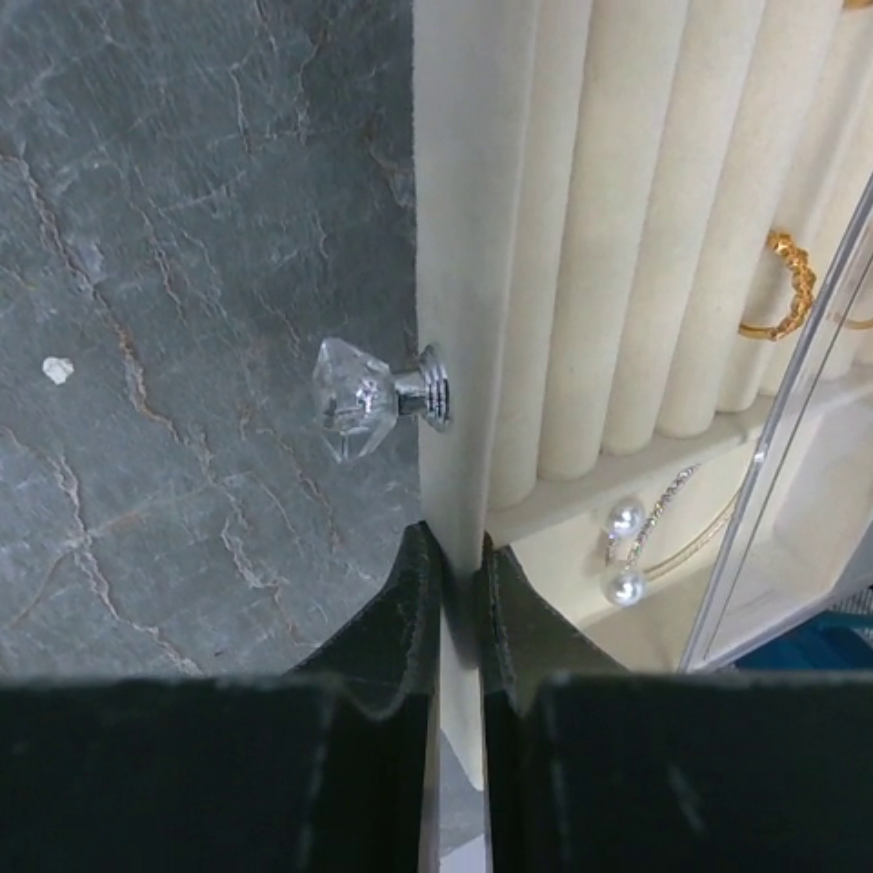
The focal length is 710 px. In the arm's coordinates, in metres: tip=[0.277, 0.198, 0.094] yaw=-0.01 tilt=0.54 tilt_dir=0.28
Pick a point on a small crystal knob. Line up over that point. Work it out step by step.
Small crystal knob: at (377, 399)
Where the gripper would land: (320, 348)
Error right in the picture ~ -0.014 m, after correcting for the viewing angle (in raw pixels, the point is right of the landing spot)
Error up in the picture ~ 0.041 m, after correcting for the viewing angle (in raw pixels, the point is below the landing spot)
Picture right, in the arm's axes = (cos(yaw), sin(yaw)) = (cos(-0.01), sin(-0.01)) = (1.000, -0.010)
Picture up, in the arm's axes = (-sin(yaw), cos(yaw)) = (0.010, 1.000)
Move = error right * picture right + error up * picture up = -0.014 * (1.000, -0.010) + 0.041 * (0.010, 1.000) = (-0.014, 0.041) m
Goal = tip + move = (0.277, 0.198) + (-0.014, 0.041) = (0.263, 0.239) m
Distance to move = sqrt((-0.014)**2 + 0.041**2) = 0.043 m
Already lined up (within 0.02 m)? 0.043 >= 0.02, so no
